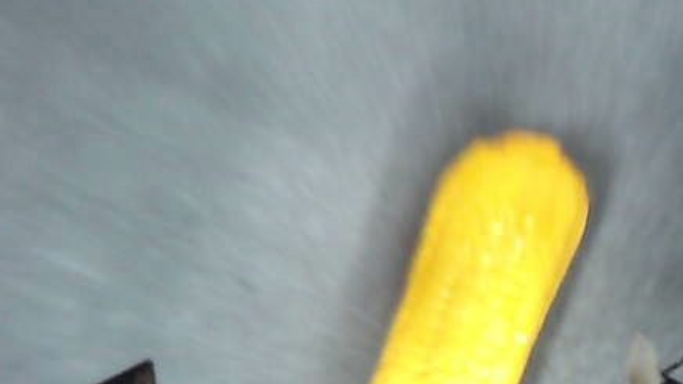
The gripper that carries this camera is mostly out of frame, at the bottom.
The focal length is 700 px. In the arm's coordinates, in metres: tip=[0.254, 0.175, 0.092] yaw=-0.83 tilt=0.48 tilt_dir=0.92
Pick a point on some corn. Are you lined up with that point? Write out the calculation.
Corn: at (466, 350)
Going straight down, the gripper lands at: (418, 361)
Gap right in the picture: about 0.013 m
Gap up in the picture: about 0.003 m
Picture right, in the arm's axes = (cos(yaw), sin(yaw)) = (cos(-0.83), sin(-0.83)) = (0.675, -0.738)
Picture up, in the arm's axes = (-sin(yaw), cos(yaw)) = (0.738, 0.675)
Move = gap right * picture right + gap up * picture up = 0.013 * (0.675, -0.738) + 0.003 * (0.738, 0.675) = (0.011, -0.008) m
Target = tip + move = (0.254, 0.175) + (0.011, -0.008) = (0.265, 0.167) m
Length of the move = sqrt(0.011^2 + (-0.008)^2) = 0.014 m
Lined up (within 0.02 m)? 0.014 < 0.02, so yes
